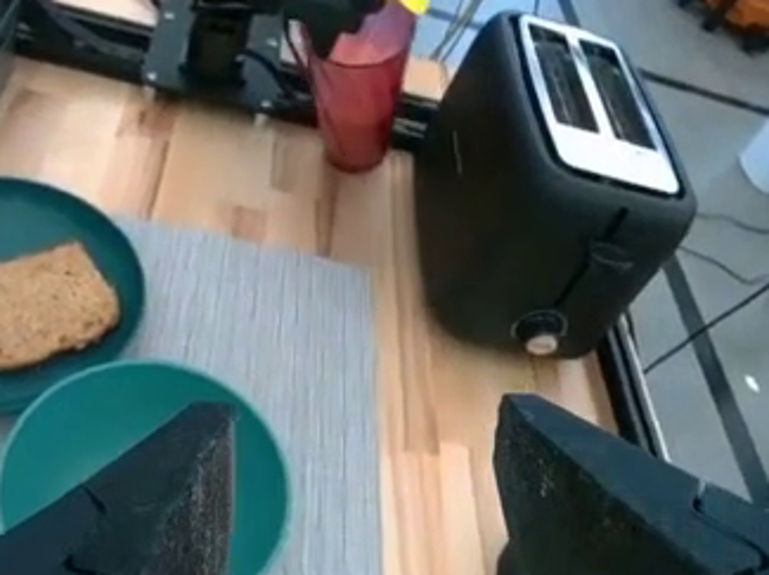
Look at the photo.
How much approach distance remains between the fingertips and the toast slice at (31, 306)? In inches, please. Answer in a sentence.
Counting only the direction the gripper points, the toast slice at (31, 306) is ahead of the jaw tips by 14.7 inches.

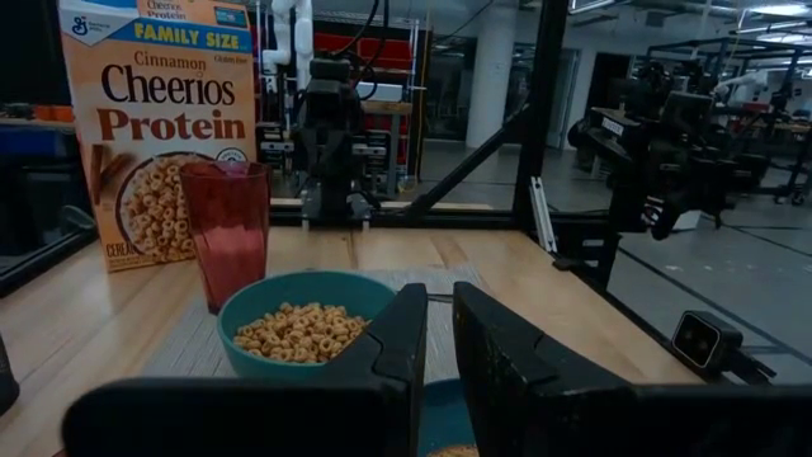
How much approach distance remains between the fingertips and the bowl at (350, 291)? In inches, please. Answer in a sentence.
Counting only the direction the gripper points, the bowl at (350, 291) is ahead of the jaw tips by 10.6 inches.

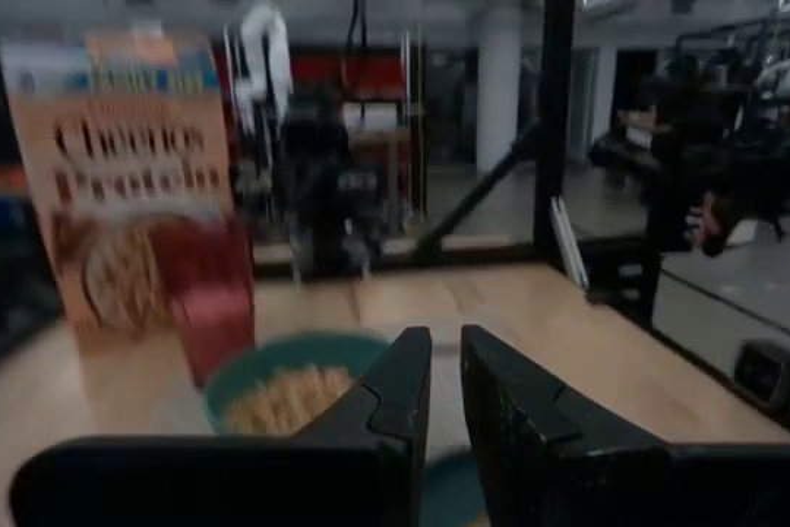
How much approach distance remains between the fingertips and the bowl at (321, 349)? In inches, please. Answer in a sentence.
Counting only the direction the gripper points, the bowl at (321, 349) is ahead of the jaw tips by 10.5 inches.

